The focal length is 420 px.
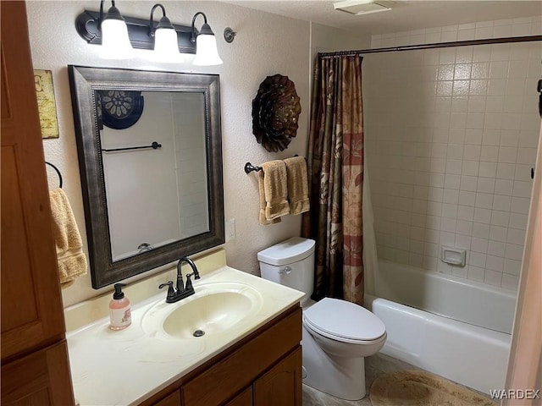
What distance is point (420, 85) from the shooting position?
3.04m

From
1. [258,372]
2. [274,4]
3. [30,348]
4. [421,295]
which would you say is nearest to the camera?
[30,348]

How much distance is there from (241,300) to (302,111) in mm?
1283

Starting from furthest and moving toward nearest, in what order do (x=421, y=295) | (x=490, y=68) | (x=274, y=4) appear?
(x=421, y=295)
(x=490, y=68)
(x=274, y=4)

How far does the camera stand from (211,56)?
1.77 metres

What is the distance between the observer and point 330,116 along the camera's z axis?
8.58ft

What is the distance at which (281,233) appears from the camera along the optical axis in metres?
2.61

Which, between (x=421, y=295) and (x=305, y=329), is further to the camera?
(x=421, y=295)

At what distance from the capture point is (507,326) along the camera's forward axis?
2.87m

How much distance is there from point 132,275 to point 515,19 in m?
2.69

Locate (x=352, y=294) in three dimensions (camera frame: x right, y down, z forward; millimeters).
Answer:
(531, 597, 2715)

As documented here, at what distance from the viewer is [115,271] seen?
1717 millimetres

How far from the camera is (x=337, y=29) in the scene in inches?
109

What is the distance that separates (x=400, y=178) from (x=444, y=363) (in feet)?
4.56

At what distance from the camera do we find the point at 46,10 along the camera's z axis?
1388mm

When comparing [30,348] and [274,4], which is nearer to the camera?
[30,348]

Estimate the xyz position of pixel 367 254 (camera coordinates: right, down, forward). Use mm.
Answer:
(690, 365, 2975)

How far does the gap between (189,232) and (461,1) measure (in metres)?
1.78

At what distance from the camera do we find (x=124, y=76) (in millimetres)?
1631

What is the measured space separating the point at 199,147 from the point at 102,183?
0.52 meters

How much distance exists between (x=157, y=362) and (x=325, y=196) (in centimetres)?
160

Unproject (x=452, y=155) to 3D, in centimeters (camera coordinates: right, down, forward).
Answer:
(130, -34, 299)

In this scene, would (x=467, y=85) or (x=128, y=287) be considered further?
(x=467, y=85)
